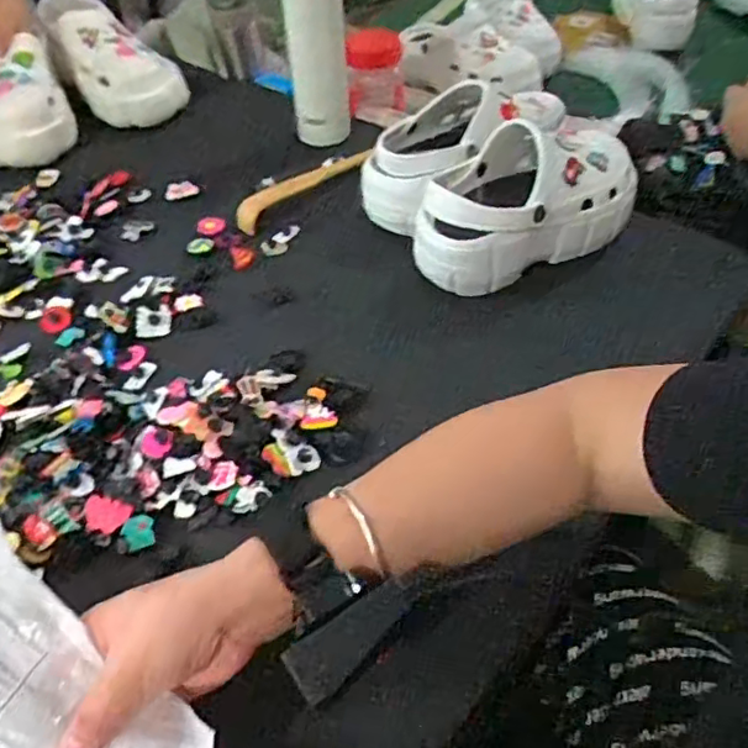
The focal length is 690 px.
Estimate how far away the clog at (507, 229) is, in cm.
66.8
